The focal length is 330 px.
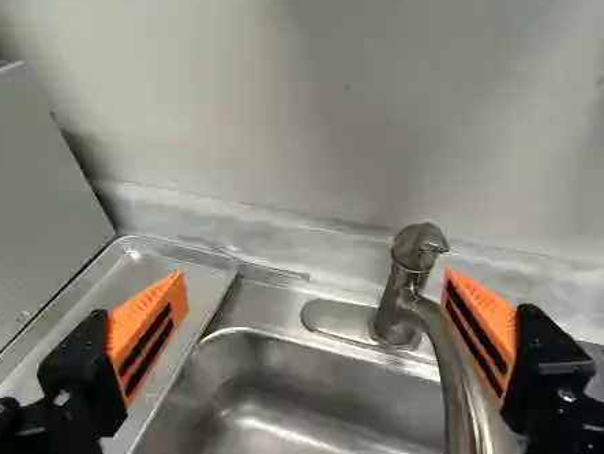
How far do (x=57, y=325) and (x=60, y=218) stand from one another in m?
0.153

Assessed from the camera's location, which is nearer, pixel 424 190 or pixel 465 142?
pixel 465 142

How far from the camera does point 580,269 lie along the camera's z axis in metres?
0.415

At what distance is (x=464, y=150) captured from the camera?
1.189ft

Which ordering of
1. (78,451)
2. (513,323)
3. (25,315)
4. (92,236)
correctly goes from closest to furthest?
(78,451) → (513,323) → (25,315) → (92,236)

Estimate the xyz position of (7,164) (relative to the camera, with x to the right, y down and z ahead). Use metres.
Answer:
(-0.345, -0.074, 0.381)

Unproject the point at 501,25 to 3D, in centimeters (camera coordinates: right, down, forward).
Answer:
(18.0, -18.2, 27.4)

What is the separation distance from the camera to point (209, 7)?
1.092ft

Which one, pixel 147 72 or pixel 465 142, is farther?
pixel 147 72

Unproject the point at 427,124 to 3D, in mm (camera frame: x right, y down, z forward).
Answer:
(141, -115, 354)

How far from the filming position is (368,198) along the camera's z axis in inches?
17.61

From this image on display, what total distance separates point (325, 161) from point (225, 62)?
0.170 metres

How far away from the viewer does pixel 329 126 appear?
39.0 cm

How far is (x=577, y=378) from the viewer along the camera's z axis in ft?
0.359

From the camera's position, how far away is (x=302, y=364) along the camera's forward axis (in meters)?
0.478

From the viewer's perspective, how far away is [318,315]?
47.6 centimetres

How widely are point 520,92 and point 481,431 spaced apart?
298mm

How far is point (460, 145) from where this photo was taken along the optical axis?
359 millimetres

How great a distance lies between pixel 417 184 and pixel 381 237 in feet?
0.320

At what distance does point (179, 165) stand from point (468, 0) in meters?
0.426

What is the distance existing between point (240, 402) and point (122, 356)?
0.492 metres

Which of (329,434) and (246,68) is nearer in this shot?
(246,68)

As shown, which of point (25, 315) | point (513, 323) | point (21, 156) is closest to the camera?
point (513, 323)
